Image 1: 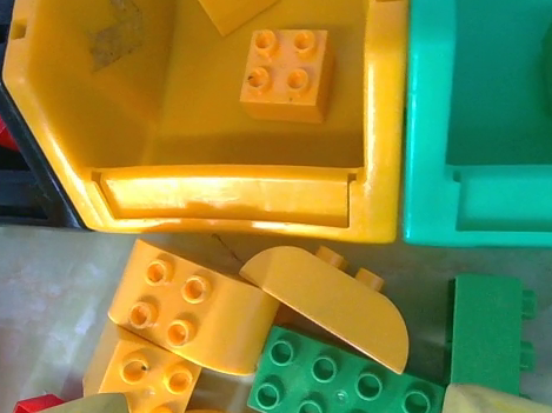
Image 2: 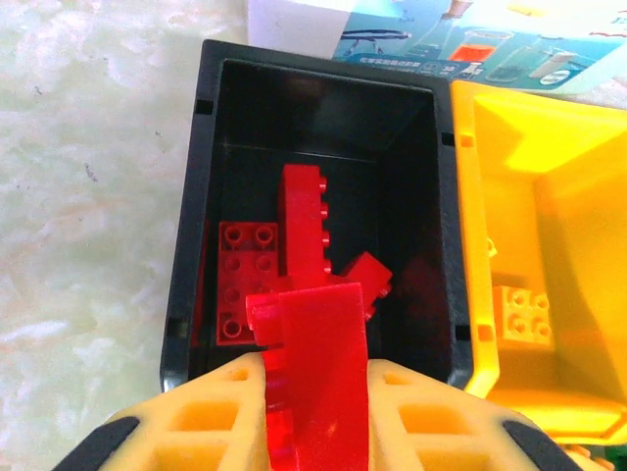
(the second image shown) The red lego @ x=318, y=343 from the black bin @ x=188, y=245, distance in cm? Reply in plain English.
The distance from the red lego @ x=318, y=343 to the black bin @ x=188, y=245 is 7.9 cm.
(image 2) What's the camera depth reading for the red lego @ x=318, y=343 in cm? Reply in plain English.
From the lens, the red lego @ x=318, y=343 is about 8.5 cm away.
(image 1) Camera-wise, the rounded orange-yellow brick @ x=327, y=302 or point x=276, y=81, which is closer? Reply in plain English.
Out of the rounded orange-yellow brick @ x=327, y=302 and point x=276, y=81, closest to the camera is the rounded orange-yellow brick @ x=327, y=302.
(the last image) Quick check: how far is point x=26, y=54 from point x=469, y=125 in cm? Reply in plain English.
Measured in 3D, the distance from point x=26, y=54 to point x=469, y=125 is 25.9 cm.
